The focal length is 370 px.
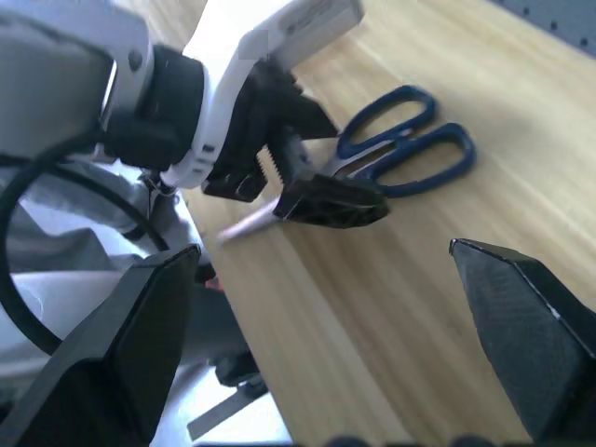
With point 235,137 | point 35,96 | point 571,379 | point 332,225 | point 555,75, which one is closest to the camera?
point 571,379

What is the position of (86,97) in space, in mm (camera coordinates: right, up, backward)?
(-75, 46, -131)

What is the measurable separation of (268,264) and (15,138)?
0.148 meters

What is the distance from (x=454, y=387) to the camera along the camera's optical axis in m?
0.180

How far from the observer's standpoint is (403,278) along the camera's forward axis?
209mm

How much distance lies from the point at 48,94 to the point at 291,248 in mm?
153

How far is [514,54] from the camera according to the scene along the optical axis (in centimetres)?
25.9

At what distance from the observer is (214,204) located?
0.271m

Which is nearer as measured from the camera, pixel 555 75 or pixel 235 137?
pixel 235 137

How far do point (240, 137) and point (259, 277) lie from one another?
10.4 centimetres

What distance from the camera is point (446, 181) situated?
227 mm

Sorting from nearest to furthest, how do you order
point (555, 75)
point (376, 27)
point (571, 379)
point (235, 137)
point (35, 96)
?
point (571, 379)
point (35, 96)
point (235, 137)
point (555, 75)
point (376, 27)

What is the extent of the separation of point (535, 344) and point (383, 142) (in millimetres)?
195

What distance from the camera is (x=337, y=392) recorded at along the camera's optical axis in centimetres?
19.5

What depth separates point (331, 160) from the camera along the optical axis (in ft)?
0.839

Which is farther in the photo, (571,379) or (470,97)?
(470,97)

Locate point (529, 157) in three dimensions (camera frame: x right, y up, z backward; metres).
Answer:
(0.145, 0.040, -0.221)

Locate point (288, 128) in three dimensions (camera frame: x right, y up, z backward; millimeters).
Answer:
(-2, 48, -181)

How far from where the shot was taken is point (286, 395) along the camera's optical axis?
0.659 ft

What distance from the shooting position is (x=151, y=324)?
2.85 inches

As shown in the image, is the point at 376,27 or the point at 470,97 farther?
the point at 376,27

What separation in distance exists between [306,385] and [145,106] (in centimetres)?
16.1

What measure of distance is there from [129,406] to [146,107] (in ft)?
0.373
